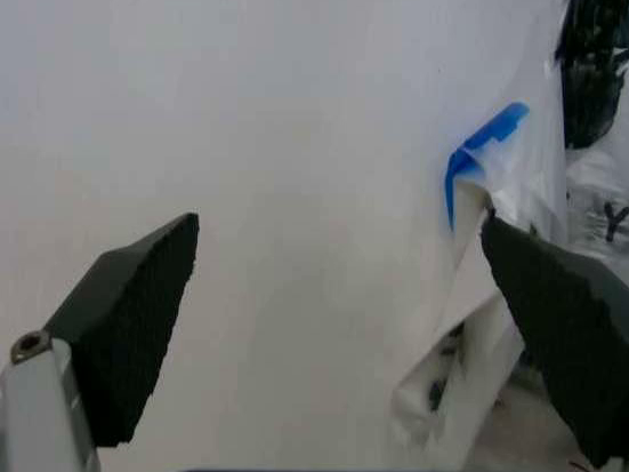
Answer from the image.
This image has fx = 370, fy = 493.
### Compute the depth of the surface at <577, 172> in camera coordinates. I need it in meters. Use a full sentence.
The surface at <577, 172> lies at roughly 0.409 m from the camera.

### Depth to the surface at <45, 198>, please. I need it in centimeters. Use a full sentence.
The camera sees the surface at <45, 198> at a depth of 46.7 cm.

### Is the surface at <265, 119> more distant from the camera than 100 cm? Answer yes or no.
no

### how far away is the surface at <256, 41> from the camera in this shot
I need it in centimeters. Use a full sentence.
Seen from the camera, the surface at <256, 41> lies at a depth of 41.7 cm.

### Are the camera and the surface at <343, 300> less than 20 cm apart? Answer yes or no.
no

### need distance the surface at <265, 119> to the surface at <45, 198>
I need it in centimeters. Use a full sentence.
The surface at <45, 198> lies at a distance from the surface at <265, 119> of about 29.8 cm.

